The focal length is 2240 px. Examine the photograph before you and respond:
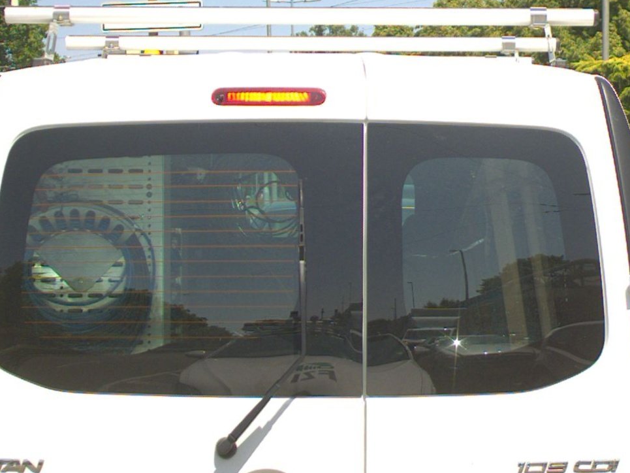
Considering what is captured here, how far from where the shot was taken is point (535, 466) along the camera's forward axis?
447cm

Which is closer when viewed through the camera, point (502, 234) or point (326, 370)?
point (326, 370)

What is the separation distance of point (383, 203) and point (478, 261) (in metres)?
0.77

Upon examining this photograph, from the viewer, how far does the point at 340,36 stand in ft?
15.3

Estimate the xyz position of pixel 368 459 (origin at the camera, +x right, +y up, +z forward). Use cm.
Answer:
(11, -44, 445)

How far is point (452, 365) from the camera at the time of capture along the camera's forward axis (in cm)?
437

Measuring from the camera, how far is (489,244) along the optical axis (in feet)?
16.5

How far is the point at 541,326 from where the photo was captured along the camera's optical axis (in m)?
4.70

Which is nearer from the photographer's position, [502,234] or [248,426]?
[248,426]

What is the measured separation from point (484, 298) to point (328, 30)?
0.88 metres

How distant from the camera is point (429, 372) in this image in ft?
14.5

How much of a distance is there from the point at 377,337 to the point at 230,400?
32 cm

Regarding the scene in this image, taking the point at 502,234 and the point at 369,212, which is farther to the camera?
the point at 502,234

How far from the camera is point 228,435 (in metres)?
4.46

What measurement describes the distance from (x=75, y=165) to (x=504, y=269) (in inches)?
42.1

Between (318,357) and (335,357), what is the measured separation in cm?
3

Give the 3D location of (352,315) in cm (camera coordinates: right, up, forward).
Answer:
(7, -15, 440)

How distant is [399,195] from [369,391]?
420 millimetres

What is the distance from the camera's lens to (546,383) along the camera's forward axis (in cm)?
445

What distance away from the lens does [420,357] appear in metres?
4.41

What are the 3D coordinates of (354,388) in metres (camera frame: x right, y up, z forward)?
(0.08, -0.30, 4.40)
